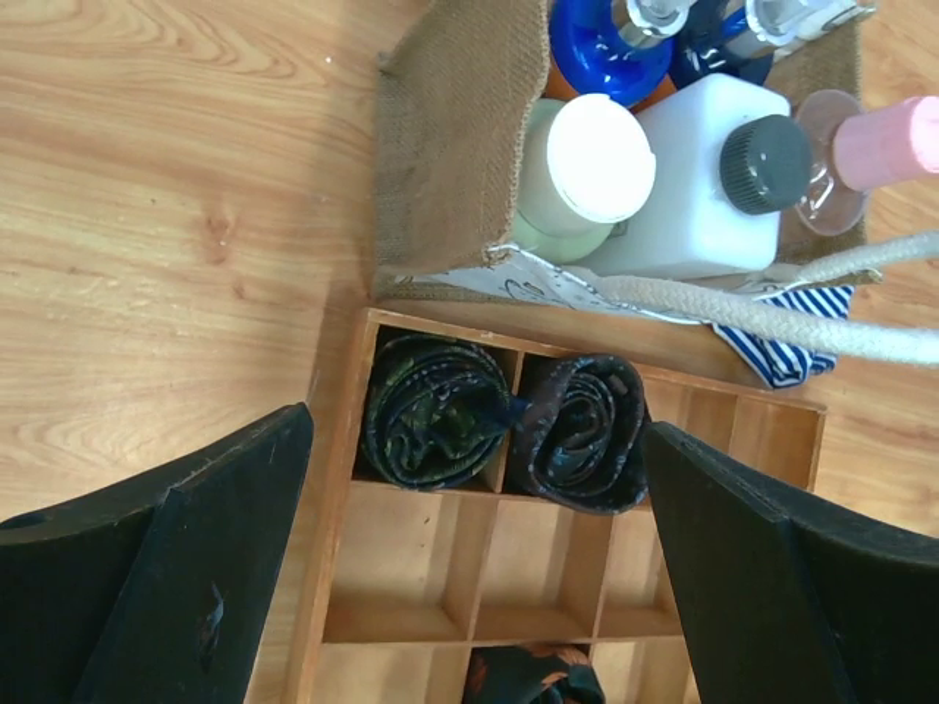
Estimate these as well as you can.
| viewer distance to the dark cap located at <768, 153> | 8.2 inches |
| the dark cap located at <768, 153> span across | 1.4 inches |
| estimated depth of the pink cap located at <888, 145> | 8.4 inches |
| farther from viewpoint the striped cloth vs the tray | the striped cloth |
